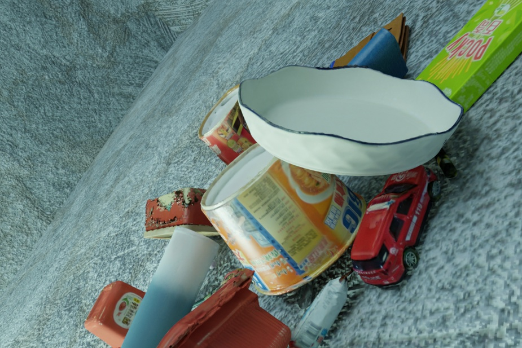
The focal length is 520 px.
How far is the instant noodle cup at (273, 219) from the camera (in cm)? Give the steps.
Endpoints: (235, 158), (330, 266)
Actual span ≈ 15.0 cm
Span in the image = √((330 - 235)² + (266 - 158)²) = 144 px
Distance = focal length · actual span / span in the image = 520 · 15.0 / 144 = 54.2 cm
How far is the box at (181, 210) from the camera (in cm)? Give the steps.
Endpoints: (143, 234), (219, 234)
Actual span ≈ 11.5 cm
Span in the image = 219 - 143 = 76 px
Distance = focal length · actual span / span in the image = 520 · 11.5 / 76 = 78.7 cm
